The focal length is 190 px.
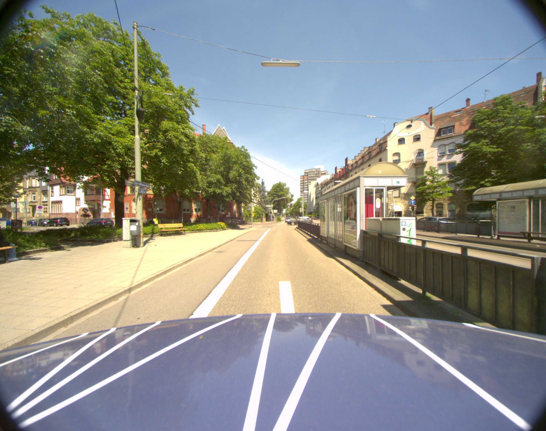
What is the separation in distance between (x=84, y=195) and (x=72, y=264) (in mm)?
49085

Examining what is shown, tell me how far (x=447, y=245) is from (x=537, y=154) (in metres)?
16.9

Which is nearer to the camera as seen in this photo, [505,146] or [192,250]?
[192,250]

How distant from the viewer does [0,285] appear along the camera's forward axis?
167 inches

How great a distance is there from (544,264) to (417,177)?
36329 millimetres

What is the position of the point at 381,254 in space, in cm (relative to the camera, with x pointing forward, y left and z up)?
(450, -252, -87)

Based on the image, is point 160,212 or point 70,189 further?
point 70,189

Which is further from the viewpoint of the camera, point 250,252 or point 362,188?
point 250,252

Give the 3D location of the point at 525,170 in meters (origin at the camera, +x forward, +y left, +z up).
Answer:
(15.43, -20.24, 3.77)

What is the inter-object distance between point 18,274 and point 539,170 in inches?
1154

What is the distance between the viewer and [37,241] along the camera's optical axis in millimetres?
7410

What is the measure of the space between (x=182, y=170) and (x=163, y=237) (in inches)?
190

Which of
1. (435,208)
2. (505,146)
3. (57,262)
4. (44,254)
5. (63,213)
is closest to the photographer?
(57,262)

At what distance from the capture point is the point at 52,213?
43061 millimetres

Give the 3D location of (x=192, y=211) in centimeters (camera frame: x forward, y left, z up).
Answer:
(3575, 1514, 111)

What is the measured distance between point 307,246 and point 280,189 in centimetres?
5158

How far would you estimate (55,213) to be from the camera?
4264 cm

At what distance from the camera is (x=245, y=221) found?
4182cm

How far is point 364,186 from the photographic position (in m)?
5.58

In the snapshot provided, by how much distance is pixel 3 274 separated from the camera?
16.4ft

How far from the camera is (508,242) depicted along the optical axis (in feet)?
32.1

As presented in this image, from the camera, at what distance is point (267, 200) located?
56598mm

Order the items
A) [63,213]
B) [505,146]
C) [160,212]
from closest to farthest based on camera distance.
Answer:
[505,146] < [160,212] < [63,213]
